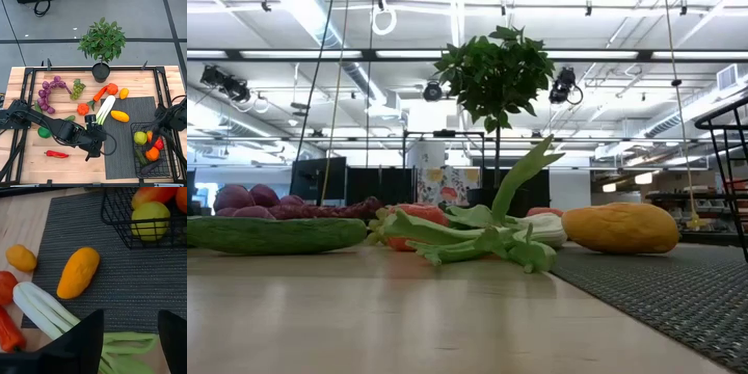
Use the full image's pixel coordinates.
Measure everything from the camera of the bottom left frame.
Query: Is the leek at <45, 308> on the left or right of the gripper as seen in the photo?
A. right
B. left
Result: B
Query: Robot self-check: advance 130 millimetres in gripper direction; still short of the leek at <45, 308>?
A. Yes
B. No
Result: A
